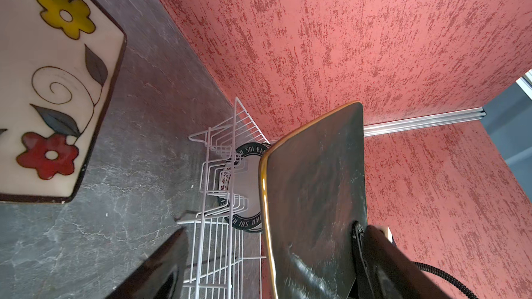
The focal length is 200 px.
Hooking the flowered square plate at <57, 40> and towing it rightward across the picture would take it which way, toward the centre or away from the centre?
toward the centre
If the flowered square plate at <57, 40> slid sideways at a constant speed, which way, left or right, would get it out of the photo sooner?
left
